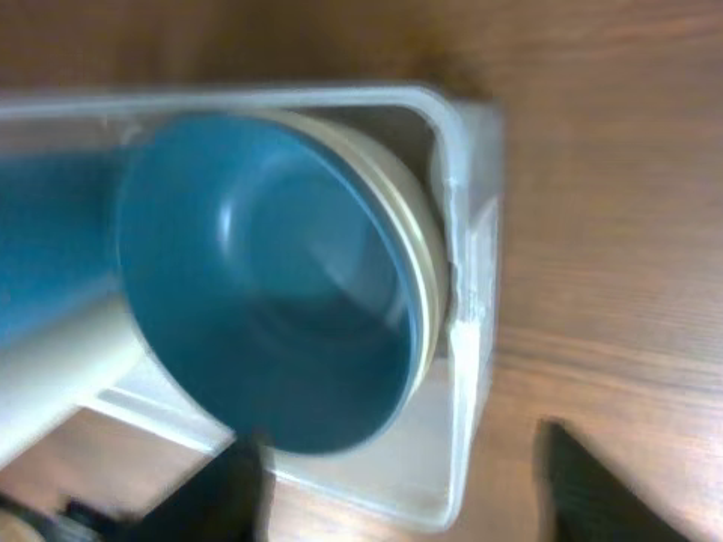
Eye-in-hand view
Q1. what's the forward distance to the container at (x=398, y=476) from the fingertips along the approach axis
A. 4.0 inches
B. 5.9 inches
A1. A. 4.0 inches

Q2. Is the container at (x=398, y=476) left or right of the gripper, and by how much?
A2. right 0.1 inches

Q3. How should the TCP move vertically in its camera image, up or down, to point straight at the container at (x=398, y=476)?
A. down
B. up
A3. A. down

